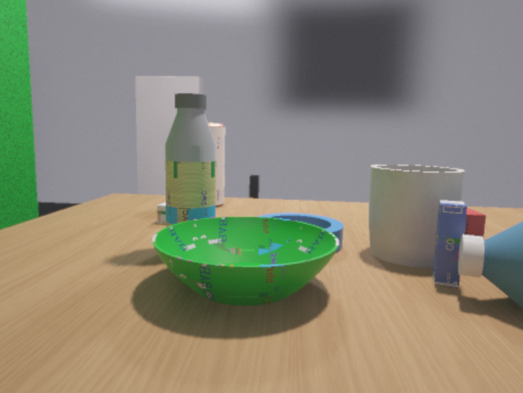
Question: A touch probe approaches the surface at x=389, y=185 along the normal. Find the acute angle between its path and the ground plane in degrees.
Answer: 0 degrees

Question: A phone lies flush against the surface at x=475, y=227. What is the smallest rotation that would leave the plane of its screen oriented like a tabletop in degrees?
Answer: 90 degrees

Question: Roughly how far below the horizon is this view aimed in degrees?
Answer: 9 degrees

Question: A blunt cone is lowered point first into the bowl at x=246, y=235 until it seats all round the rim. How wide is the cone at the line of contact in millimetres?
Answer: 139 millimetres

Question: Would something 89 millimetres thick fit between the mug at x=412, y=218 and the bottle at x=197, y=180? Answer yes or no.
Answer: yes

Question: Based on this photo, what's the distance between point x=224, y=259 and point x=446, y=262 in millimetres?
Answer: 186 millimetres

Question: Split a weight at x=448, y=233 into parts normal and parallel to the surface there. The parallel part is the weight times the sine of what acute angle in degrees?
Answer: 90 degrees

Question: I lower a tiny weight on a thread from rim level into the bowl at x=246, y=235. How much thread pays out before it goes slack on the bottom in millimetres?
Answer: 36 millimetres

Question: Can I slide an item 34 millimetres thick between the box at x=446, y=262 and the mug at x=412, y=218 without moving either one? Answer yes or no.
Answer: no

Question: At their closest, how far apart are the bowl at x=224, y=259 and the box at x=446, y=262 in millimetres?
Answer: 83 millimetres

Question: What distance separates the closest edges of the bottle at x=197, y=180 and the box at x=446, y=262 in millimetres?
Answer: 202 millimetres

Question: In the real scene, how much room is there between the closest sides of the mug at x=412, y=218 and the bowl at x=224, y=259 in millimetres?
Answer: 72 millimetres

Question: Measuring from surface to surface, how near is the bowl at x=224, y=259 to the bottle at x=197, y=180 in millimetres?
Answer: 5 millimetres

